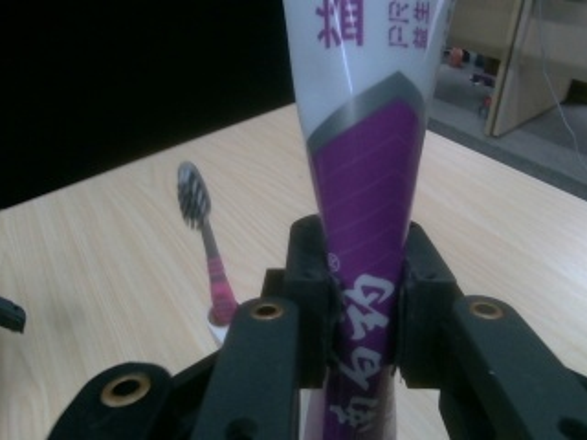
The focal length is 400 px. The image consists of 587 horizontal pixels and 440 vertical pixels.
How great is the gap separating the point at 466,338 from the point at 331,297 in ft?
0.083

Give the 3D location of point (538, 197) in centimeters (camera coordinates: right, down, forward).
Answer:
(27.4, -2.6, 43.0)

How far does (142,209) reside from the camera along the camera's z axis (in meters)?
0.473

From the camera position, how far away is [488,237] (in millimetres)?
390

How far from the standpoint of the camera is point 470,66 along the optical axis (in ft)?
8.907

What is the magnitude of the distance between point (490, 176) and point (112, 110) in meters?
0.538

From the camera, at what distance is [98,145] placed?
0.620 m

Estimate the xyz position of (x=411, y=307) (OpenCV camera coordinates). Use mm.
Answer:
(22, 16, 73)

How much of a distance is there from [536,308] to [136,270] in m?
0.366

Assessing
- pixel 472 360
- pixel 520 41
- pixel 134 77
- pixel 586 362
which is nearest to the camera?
pixel 472 360

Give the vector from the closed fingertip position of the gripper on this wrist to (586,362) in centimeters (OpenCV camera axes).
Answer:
(20.2, 9.9, 17.1)

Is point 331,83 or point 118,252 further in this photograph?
point 118,252

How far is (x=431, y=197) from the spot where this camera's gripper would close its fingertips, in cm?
36.6

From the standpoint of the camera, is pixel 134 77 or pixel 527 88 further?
pixel 527 88

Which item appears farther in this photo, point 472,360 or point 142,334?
point 142,334

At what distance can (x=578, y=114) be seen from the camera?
6.526 feet

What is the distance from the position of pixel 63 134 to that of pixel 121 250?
0.270m

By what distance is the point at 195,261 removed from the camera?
1.321 feet

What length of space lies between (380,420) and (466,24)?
2127 millimetres

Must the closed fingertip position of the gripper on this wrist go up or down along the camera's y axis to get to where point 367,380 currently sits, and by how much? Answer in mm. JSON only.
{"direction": "down", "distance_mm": 27}

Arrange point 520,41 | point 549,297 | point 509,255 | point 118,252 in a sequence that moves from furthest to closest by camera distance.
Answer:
point 520,41, point 118,252, point 509,255, point 549,297

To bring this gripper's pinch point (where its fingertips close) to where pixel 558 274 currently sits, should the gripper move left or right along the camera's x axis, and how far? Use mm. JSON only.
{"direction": "right", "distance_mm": 225}

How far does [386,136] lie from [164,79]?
63.9 cm

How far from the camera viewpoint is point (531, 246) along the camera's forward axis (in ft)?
1.229

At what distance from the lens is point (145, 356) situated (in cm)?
32.6

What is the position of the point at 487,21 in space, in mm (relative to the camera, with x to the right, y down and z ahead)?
(857, -882, 1709)

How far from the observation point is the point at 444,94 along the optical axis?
2420mm
